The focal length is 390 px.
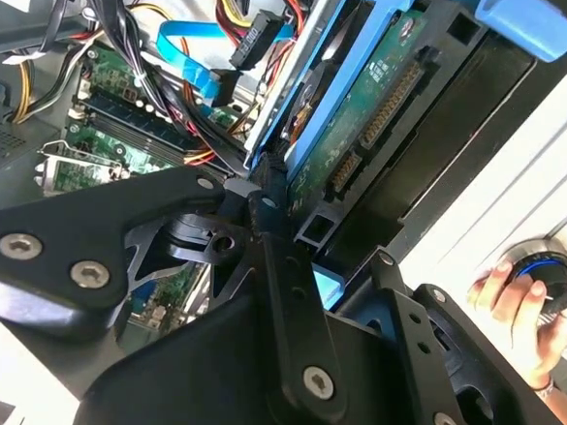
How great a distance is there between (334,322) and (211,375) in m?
0.03

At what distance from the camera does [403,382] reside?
0.239 ft

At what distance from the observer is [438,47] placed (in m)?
0.10

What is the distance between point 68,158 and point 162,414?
0.35 m

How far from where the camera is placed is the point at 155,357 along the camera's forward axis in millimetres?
60

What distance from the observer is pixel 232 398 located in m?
0.06

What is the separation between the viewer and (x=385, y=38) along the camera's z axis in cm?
11.8

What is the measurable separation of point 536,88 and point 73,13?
0.972ft

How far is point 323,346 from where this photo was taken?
7.1cm

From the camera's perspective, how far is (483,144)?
177 mm

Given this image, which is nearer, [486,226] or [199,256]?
[199,256]

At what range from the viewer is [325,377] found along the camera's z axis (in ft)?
0.21

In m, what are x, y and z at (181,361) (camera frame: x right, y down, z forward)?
(-0.017, 0.024, 0.062)

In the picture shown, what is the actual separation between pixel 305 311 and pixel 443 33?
0.07 m

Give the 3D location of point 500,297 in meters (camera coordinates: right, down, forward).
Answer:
(0.222, 0.087, 0.392)

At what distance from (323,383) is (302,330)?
0.035 feet

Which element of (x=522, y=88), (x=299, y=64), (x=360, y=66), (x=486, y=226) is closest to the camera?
(x=360, y=66)

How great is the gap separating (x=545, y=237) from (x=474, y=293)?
0.310ft

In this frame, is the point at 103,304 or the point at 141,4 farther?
the point at 141,4

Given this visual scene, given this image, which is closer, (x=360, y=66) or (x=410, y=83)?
(x=410, y=83)

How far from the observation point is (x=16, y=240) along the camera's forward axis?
6.4cm

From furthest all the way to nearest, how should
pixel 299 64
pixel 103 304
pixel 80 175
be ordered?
1. pixel 80 175
2. pixel 299 64
3. pixel 103 304

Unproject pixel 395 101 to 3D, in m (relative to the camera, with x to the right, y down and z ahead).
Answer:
(0.030, -0.030, 0.104)
